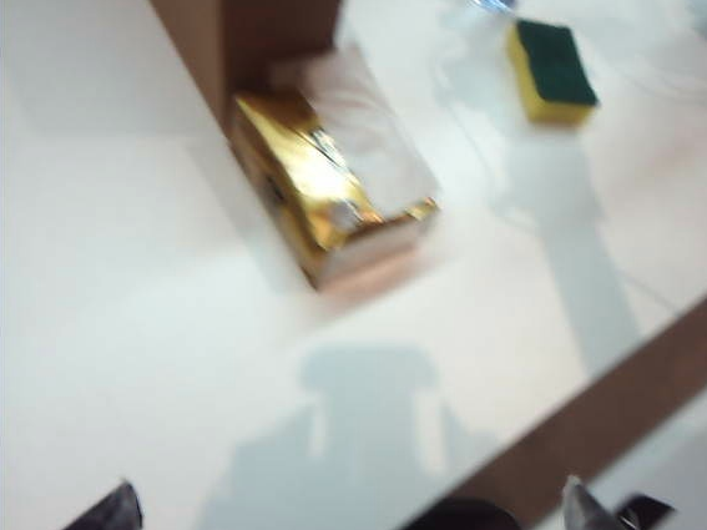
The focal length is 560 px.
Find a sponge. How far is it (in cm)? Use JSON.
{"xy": [557, 95], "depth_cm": 55.7}
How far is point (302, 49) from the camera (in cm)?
41.2
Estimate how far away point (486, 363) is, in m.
0.442
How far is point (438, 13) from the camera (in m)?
0.594
